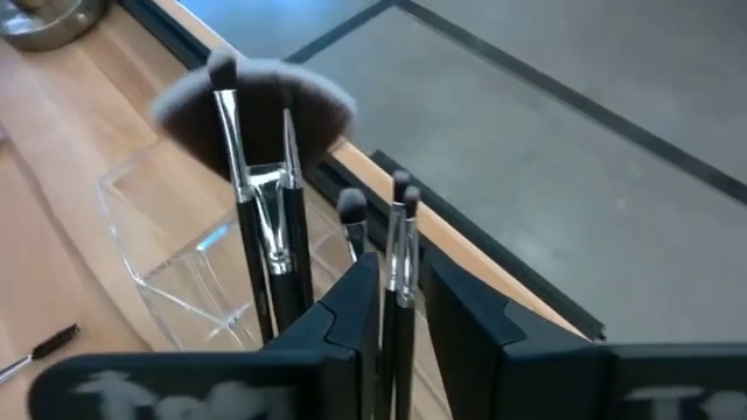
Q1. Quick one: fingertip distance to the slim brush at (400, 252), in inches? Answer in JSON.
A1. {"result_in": 0.3}

